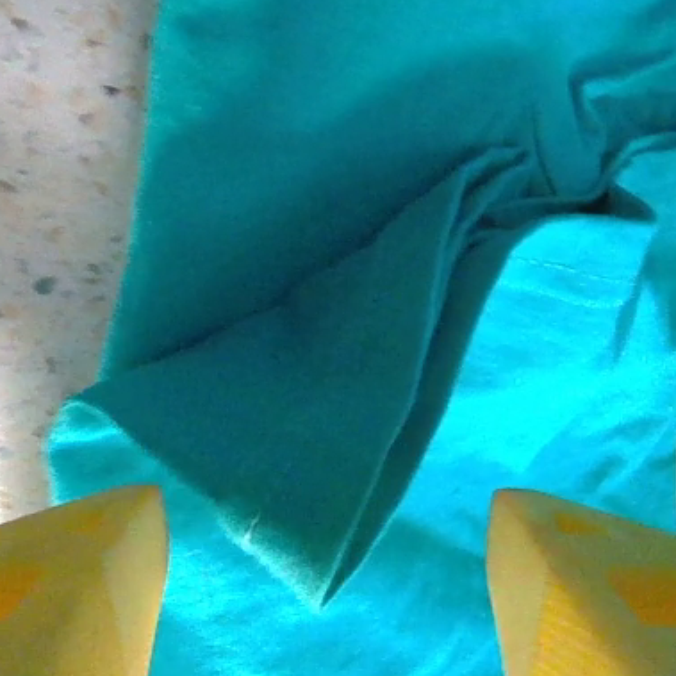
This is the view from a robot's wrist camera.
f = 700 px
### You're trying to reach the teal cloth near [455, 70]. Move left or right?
Right.

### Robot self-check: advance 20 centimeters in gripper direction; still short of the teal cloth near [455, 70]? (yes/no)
No.

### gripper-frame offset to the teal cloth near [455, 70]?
2.7 centimeters right, 4.4 centimeters up and 8.2 centimeters forward.

